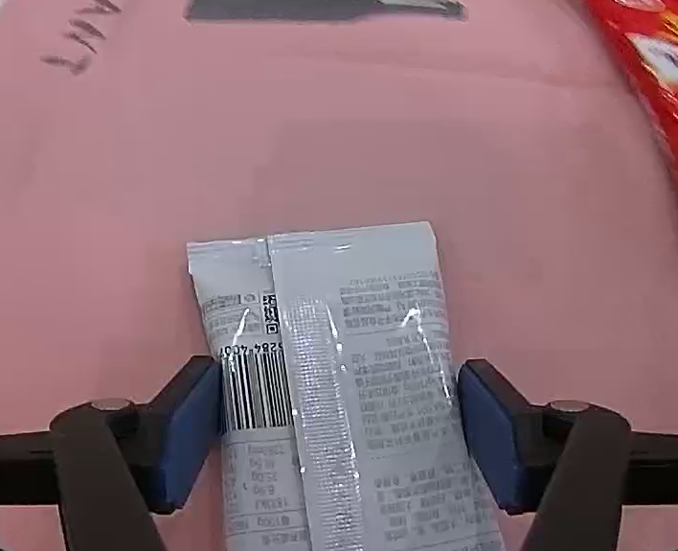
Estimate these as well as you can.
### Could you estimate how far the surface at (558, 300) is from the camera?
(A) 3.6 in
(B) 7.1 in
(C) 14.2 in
B

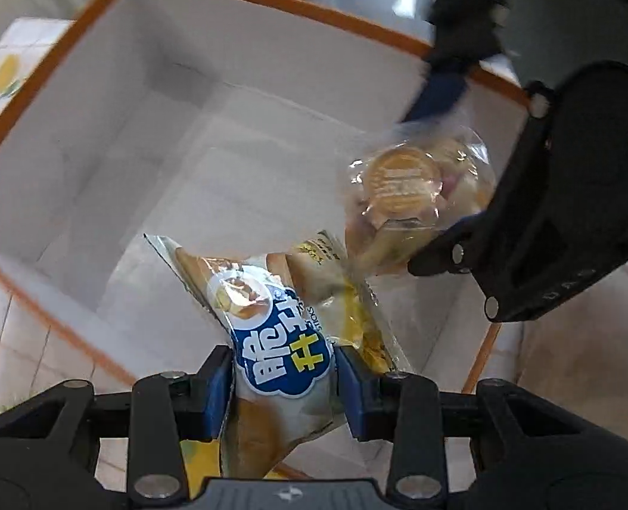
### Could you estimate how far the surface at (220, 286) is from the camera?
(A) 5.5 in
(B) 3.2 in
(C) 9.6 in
A

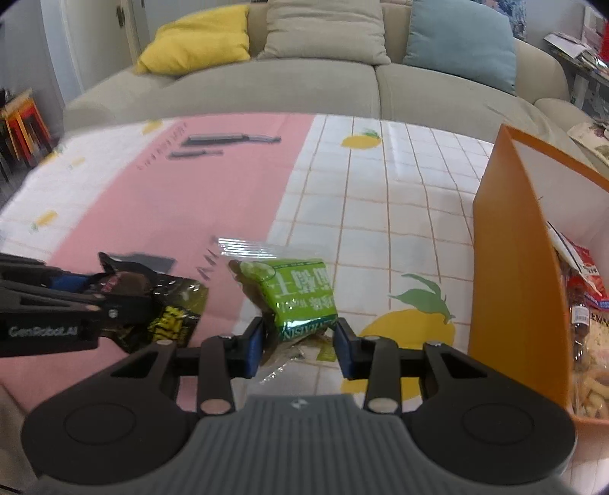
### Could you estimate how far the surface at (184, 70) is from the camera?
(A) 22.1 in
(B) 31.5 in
B

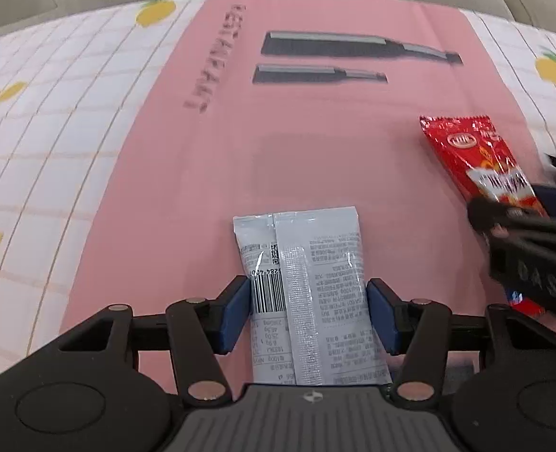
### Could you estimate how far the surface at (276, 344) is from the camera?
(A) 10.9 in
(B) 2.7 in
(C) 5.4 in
C

